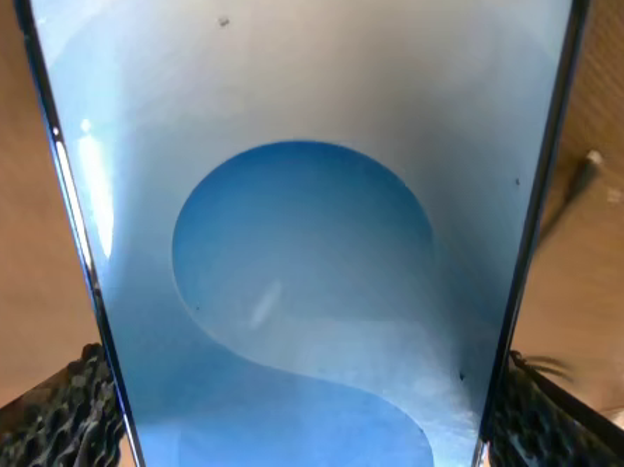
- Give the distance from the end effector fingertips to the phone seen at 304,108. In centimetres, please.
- 6 cm
